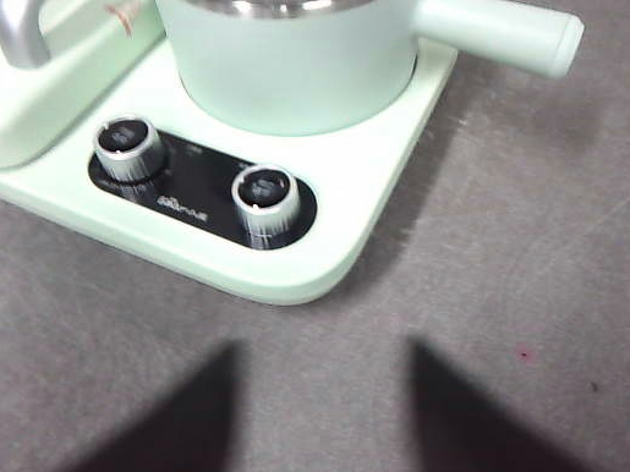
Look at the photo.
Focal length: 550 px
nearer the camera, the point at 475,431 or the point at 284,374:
point at 475,431
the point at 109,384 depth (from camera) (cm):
30
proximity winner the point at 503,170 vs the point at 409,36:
point at 409,36
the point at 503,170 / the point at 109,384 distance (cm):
28
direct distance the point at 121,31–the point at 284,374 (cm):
23
